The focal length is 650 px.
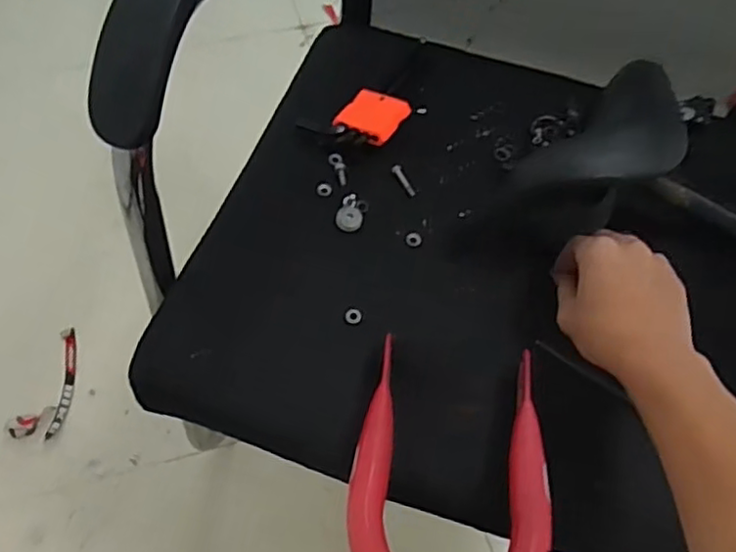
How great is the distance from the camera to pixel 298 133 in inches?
22.74

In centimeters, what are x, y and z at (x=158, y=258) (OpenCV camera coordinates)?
(-16.5, -1.4, 50.3)

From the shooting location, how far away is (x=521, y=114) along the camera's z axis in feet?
2.01

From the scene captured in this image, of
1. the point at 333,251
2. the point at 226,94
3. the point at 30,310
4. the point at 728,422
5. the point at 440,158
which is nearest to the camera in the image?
the point at 728,422

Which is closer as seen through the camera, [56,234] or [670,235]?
[670,235]

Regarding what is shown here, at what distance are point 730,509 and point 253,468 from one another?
0.69 m

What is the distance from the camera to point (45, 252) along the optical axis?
1.01m

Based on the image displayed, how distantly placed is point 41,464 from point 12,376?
14.7 cm

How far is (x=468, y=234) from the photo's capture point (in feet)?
1.78

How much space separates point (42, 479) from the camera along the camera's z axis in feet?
2.84

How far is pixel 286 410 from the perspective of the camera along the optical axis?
486mm

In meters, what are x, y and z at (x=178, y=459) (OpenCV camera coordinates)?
(-0.266, 0.257, 0.900)

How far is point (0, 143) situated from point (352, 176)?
837mm

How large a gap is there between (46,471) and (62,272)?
11.93 inches

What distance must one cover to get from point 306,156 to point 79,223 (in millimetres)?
607

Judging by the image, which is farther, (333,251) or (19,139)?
(19,139)

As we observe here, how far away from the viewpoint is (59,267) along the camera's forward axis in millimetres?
1001

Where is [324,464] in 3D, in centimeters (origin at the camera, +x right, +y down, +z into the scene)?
(-3.2, 13.8, 47.1)

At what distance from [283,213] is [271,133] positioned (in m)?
0.10

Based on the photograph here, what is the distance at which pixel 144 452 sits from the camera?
896 mm

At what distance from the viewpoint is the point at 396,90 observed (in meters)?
0.62

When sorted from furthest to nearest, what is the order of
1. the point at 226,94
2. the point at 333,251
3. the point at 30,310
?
the point at 226,94, the point at 30,310, the point at 333,251

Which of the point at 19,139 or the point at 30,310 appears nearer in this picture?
the point at 30,310
